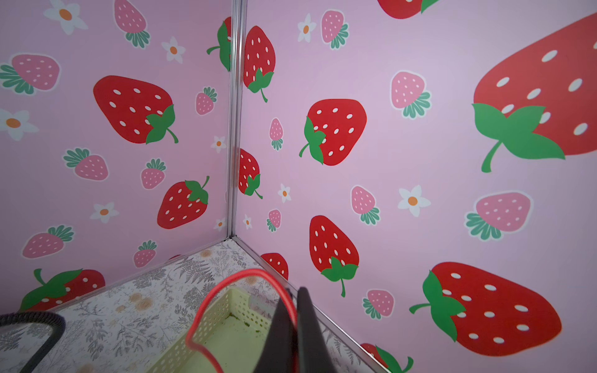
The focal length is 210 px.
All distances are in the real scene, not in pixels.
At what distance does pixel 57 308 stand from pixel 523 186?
1099mm

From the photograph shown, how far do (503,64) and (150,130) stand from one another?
2.676 ft

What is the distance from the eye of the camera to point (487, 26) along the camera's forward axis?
0.334 meters

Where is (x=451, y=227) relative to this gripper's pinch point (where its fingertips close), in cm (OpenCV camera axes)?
(30.7, 3.4, 31.3)

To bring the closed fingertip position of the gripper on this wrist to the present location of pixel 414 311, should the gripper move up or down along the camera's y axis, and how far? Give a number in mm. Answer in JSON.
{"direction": "down", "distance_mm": 228}

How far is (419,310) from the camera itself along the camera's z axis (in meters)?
0.470

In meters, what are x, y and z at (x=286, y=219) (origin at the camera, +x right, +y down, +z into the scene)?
(-0.030, 0.123, 0.726)

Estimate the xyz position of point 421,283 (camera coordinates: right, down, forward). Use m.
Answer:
(0.278, 0.210, 0.460)

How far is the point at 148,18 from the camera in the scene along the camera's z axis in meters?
0.545

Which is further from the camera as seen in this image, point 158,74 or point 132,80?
point 158,74

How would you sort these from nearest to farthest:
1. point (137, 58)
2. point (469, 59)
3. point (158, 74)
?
point (469, 59) < point (137, 58) < point (158, 74)

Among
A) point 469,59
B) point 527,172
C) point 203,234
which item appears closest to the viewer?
point 527,172

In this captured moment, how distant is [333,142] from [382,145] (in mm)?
129

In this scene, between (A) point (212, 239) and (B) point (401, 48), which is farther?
(A) point (212, 239)

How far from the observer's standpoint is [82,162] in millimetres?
539

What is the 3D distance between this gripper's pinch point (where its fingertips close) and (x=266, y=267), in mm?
761

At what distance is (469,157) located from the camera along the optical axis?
0.375 metres

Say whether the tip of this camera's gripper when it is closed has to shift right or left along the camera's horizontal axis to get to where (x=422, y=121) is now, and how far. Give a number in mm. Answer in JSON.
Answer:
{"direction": "right", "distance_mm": 254}

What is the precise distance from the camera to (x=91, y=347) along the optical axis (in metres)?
0.482

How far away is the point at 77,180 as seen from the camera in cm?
54.4

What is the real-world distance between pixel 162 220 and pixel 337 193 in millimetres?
608

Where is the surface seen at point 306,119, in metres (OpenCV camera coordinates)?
(0.033, -0.168, 0.608)

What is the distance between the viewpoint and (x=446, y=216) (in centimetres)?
41.1

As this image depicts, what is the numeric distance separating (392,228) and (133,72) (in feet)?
2.494

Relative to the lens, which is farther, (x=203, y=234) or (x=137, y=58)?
(x=203, y=234)

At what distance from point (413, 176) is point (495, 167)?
0.126m

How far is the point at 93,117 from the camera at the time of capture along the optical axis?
20.78 inches
